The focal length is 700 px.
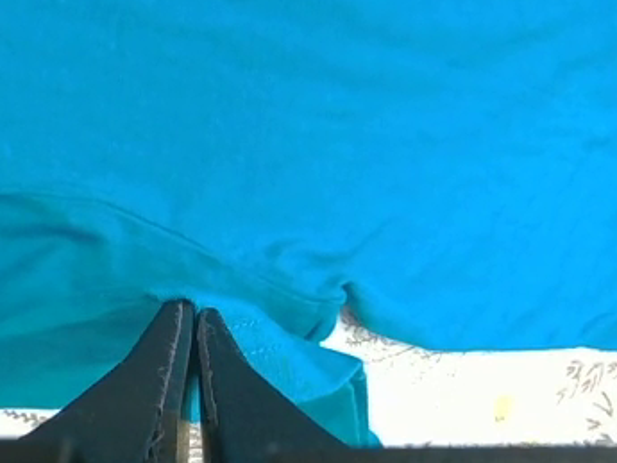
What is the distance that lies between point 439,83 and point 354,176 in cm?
6.5

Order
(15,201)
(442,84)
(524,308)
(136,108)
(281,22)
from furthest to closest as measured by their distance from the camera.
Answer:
(524,308) > (442,84) > (281,22) > (136,108) > (15,201)

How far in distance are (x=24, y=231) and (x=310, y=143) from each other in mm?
118

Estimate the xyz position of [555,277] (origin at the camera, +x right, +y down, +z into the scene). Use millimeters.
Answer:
(126, 24, 386)

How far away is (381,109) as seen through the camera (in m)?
0.301

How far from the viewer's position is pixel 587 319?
407mm

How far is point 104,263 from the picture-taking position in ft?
0.733

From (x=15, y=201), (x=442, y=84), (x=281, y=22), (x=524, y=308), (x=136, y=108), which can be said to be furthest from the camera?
(x=524, y=308)

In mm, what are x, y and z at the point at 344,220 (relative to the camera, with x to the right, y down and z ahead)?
(14, -4, 290)

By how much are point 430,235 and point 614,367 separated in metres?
0.178

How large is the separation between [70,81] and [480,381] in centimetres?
24.2

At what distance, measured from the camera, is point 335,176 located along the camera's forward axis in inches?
11.26

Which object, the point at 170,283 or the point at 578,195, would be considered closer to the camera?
the point at 170,283

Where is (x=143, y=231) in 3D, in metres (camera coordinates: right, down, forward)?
(-0.055, 0.000, 0.232)

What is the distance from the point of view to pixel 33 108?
206 mm

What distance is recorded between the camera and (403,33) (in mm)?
307

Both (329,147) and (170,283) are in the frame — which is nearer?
(170,283)

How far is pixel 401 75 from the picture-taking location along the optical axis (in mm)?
307

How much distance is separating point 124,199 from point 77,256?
25mm

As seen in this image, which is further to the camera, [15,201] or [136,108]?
[136,108]

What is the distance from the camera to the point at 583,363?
1.347 ft

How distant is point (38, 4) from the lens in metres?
0.206

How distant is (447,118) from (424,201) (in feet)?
0.130
